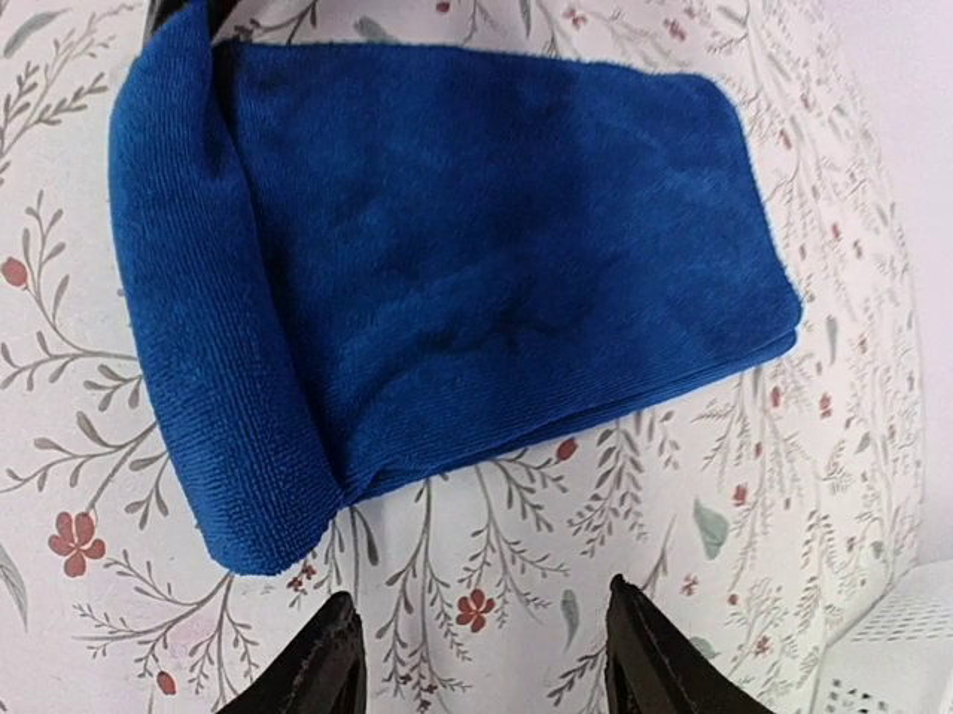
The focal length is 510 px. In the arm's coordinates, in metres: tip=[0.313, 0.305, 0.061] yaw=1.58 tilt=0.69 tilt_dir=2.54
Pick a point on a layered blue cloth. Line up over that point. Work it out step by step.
Layered blue cloth: pixel (408, 264)
Where the gripper would land: (405, 549)
Offset right in the image ≈ 0.000 m
Offset up in the image ≈ 0.084 m
Image right, in the arm's axes = (cos(yaw), sin(yaw)) = (cos(1.58), sin(1.58)) = (-0.009, 1.000)
Image up, in the arm's axes = (-sin(yaw), cos(yaw)) = (-1.000, -0.009)
Move = offset right × image right + offset up × image up = 0.000 × (-0.009, 1.000) + 0.084 × (-1.000, -0.009) = (-0.084, -0.001) m
Target = tip + move = (0.313, 0.305) + (-0.084, -0.001) = (0.229, 0.304) m
Distance to move = √((-0.084)² + (-0.001)²) = 0.084 m
Lined up already (within 0.02 m)? 0.084 ≥ 0.02, so no
